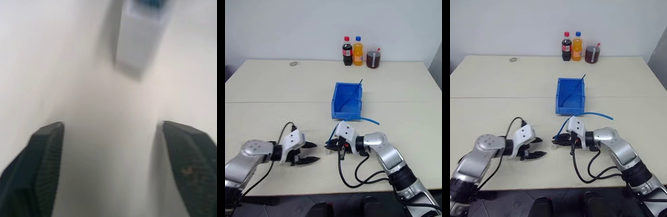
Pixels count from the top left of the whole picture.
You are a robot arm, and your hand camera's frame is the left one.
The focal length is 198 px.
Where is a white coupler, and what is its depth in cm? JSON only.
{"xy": [140, 37], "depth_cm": 9.2}
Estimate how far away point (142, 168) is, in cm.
9.6
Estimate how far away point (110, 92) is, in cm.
11.2
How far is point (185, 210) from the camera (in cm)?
8.7
